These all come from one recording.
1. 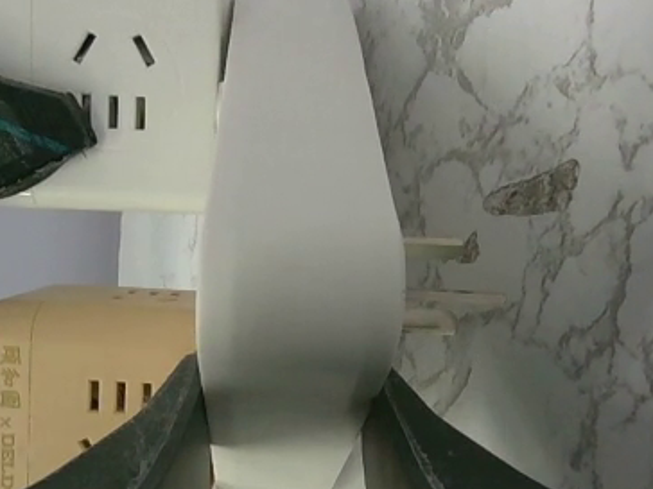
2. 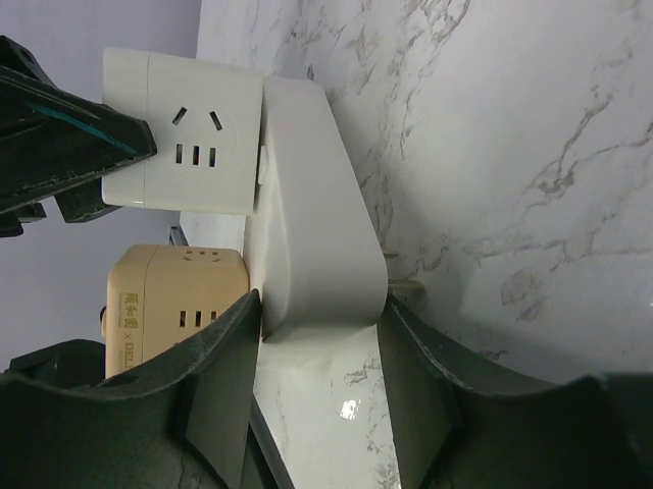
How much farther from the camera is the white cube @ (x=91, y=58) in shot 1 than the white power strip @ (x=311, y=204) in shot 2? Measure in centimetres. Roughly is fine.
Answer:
3 centimetres
